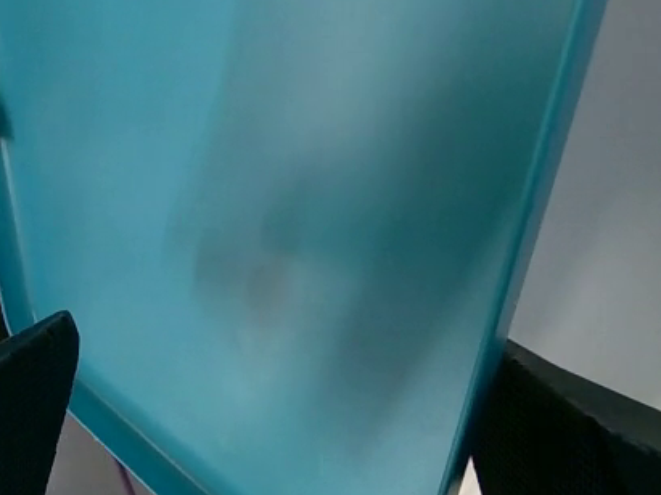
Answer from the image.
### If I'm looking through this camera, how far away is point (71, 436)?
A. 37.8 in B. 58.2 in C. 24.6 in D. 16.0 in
C. 24.6 in

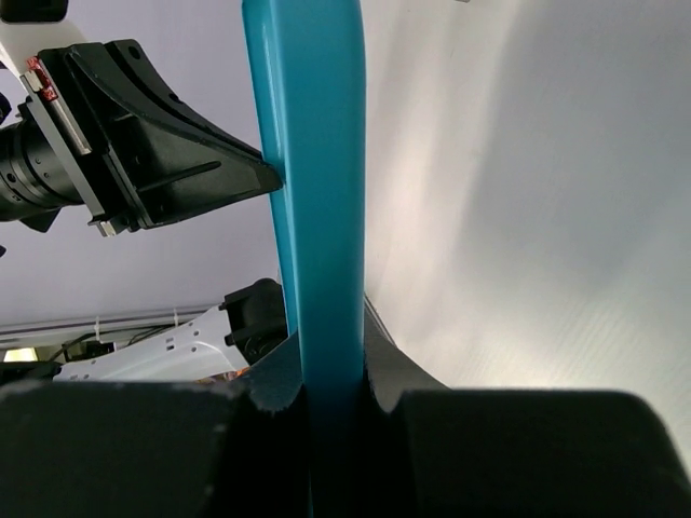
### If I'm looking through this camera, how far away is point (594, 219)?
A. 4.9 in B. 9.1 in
B. 9.1 in

